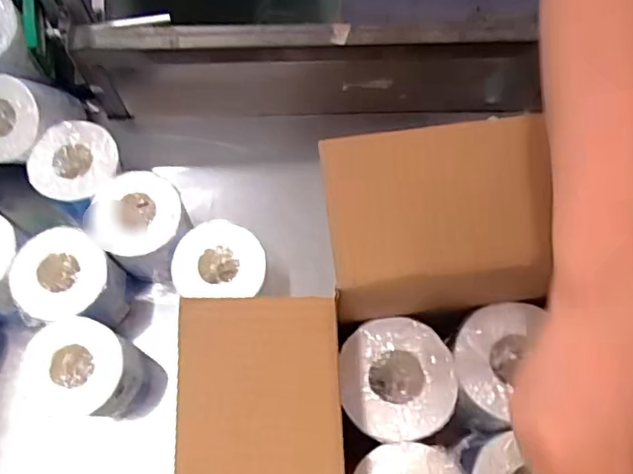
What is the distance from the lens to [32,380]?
0.60m

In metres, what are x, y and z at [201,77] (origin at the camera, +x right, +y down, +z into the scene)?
(-0.151, -0.210, 0.788)

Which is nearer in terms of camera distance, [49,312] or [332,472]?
[332,472]

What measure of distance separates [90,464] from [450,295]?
47.8 cm

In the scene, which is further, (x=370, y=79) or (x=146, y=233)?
(x=370, y=79)

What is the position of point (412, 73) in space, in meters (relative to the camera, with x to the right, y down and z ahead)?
(0.118, -0.202, 0.740)

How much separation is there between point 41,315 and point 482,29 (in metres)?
0.58

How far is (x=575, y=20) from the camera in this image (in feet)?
0.90

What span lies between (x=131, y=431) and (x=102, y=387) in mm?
153

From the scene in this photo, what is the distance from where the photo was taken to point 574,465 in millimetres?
241

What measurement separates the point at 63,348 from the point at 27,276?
87mm

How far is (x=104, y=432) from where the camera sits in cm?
70.6

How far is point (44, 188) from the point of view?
2.182 feet

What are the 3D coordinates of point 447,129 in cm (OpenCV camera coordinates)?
(8.8, -7.2, 40.4)

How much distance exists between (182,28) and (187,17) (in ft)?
5.33

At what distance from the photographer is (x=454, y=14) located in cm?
119.2

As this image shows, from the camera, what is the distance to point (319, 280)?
747mm

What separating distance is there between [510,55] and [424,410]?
0.45 m

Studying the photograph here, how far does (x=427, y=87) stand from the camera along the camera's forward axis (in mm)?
777

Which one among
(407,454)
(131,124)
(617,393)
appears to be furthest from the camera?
(131,124)

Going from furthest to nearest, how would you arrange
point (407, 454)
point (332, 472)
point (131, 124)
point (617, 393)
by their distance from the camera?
point (131, 124), point (407, 454), point (332, 472), point (617, 393)

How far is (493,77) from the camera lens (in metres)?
0.78

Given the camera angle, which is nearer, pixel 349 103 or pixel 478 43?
pixel 478 43
